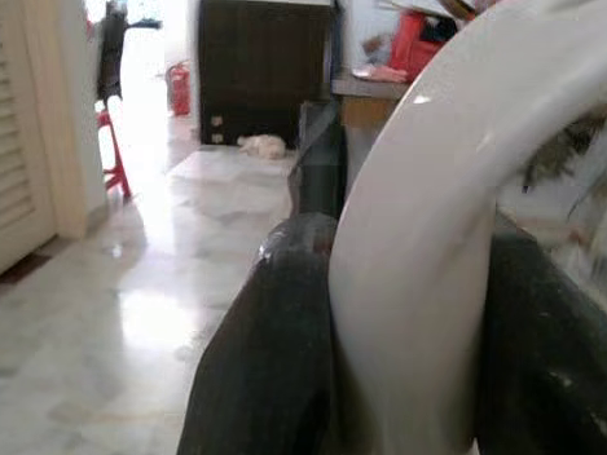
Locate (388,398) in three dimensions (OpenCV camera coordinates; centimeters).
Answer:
(1.1, 2.2, 6.7)

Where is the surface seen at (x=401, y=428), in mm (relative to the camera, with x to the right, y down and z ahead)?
(13, 27, 69)

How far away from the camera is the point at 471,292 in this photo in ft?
0.194

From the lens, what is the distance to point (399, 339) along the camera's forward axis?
2.43 inches

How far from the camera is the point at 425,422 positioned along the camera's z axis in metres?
0.069

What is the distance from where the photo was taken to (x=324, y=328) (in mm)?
65

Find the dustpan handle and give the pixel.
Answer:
(460, 197)

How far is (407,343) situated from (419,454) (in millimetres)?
20

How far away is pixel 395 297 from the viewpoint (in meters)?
0.060

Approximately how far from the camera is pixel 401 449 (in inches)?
2.74

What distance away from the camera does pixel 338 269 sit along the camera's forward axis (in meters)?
0.068

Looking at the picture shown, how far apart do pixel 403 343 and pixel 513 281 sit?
0.016m

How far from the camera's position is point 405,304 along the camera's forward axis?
0.060 meters
